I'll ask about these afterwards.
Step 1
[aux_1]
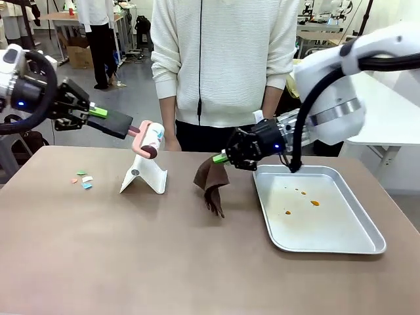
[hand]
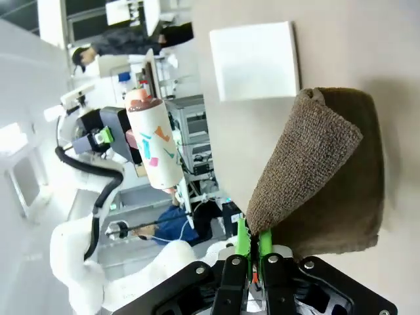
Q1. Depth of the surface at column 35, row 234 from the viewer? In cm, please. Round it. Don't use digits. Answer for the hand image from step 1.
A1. Two hundred twelve centimetres

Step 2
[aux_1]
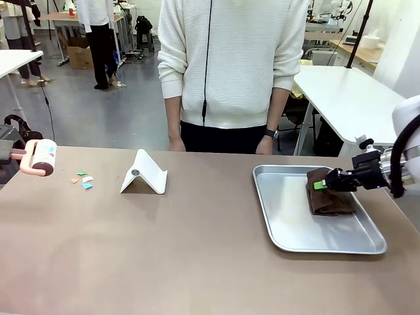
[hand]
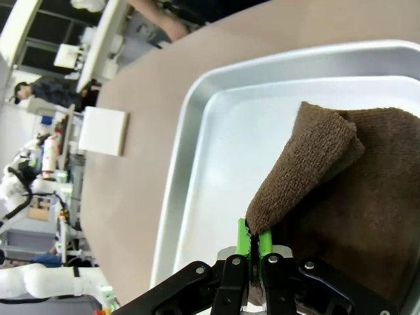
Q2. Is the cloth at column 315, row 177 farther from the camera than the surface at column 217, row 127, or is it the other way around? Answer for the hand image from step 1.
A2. The surface at column 217, row 127

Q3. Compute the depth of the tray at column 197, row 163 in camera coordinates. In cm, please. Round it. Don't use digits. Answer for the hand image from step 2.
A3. Thirty centimetres

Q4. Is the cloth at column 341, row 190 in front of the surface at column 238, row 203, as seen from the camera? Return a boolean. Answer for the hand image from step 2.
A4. True

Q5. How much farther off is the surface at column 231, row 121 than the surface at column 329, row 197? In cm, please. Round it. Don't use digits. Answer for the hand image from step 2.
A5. Thirteen centimetres

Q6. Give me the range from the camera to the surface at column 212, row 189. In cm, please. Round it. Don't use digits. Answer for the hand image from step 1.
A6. Two hundred forty centimetres

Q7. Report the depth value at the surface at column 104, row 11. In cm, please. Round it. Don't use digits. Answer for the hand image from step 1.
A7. Four hundred thirty-nine centimetres

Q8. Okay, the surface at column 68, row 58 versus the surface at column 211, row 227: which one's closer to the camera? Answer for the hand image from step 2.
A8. The surface at column 211, row 227

